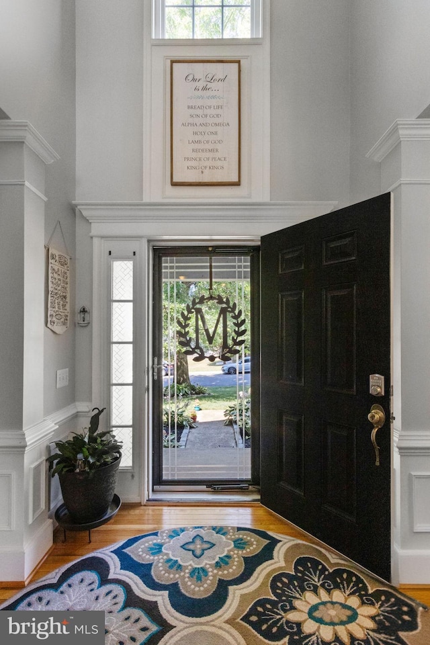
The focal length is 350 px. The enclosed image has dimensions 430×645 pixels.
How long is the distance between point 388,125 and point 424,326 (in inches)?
48.4

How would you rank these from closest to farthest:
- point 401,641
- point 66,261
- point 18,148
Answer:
point 401,641, point 18,148, point 66,261

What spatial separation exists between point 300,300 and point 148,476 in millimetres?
1803

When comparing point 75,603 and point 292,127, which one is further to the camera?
point 292,127

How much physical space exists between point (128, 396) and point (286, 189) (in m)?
2.03

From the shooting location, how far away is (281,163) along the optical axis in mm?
2707

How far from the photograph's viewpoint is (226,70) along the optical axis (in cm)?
270

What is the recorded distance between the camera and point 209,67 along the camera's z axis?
8.84 ft

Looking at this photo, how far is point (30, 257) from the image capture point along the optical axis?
78.2 inches

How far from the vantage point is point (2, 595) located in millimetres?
1781

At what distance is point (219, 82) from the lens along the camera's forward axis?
270 centimetres

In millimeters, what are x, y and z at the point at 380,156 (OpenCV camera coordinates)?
(1004, -1004, 2113)

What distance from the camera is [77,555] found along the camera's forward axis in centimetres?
209

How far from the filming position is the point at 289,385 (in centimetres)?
240

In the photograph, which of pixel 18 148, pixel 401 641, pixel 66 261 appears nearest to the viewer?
pixel 401 641

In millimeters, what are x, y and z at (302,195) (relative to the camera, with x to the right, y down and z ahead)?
(680, -987, 2703)

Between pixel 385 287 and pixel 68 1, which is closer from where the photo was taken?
pixel 385 287

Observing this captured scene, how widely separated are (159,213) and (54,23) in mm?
1398

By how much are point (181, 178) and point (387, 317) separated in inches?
71.9

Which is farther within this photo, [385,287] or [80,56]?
[80,56]

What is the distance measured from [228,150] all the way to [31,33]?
1.41 meters

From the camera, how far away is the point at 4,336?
1.92 m

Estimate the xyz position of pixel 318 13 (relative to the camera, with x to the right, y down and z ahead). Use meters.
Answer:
(0.79, -2.38, 2.68)
